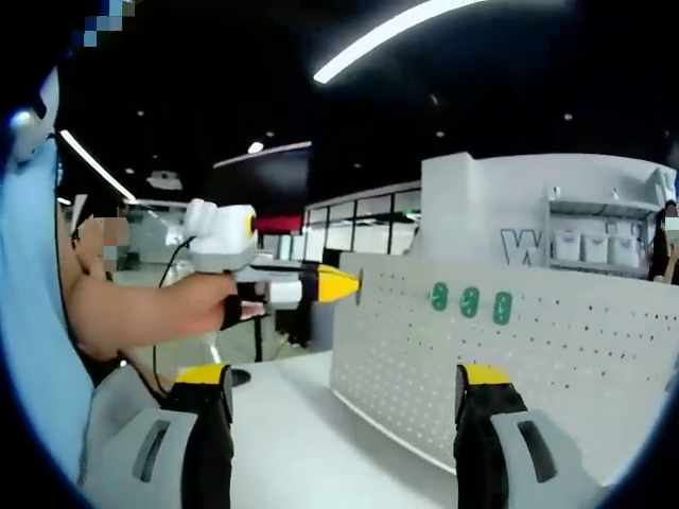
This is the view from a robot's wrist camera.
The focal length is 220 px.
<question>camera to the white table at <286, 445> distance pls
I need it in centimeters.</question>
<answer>31.2</answer>
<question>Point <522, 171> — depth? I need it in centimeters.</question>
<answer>187.5</answer>
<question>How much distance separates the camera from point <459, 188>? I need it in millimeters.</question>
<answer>2385</answer>
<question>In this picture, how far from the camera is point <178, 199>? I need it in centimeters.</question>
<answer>399.3</answer>
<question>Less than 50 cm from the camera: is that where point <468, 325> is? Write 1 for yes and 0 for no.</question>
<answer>1</answer>
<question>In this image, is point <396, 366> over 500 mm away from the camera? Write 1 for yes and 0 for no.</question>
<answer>0</answer>
